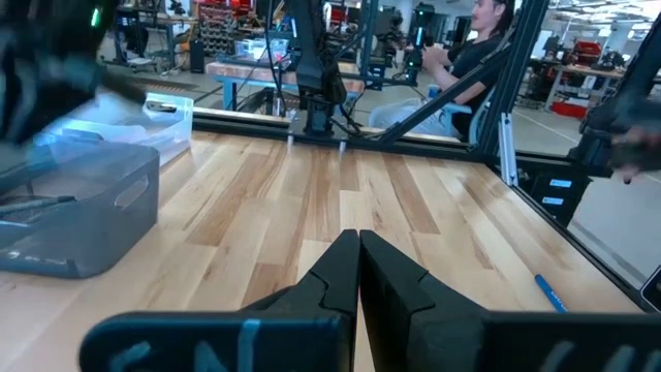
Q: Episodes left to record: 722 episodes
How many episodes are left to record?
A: There are 722 episodes left to record.
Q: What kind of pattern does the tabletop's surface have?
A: Wood grain in light and darker strips
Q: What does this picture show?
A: A black gripper reaches over a wooden tabletop with plastic bins on the left and a blue pen-like object on the right, while a person sits in a workshop behind it.
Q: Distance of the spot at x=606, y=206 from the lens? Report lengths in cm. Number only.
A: 256
